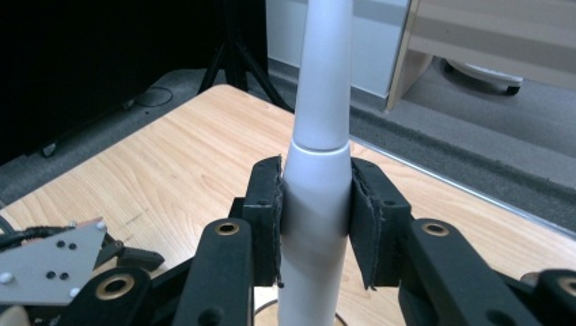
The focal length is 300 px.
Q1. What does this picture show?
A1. It shows a black two-fingered gripper holding an upright, pale, tapered cylindrical object over a light wooden table in a room with a grey floor.

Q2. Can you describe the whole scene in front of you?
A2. My two black gripper fingers are closed around a smooth, pale grey or white cylindrical object that narrows toward the top and has a seam around it. Below it is a light wood-grain tabletop, with part of another mechanical device with a grey plate at the left edge. Beyond the table are a grey floor, a large black area on the left, black stand legs and pale furniture.

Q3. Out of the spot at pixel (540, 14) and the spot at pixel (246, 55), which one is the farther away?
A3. the spot at pixel (246, 55)

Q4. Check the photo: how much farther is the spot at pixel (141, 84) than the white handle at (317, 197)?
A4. around 4.6 ft

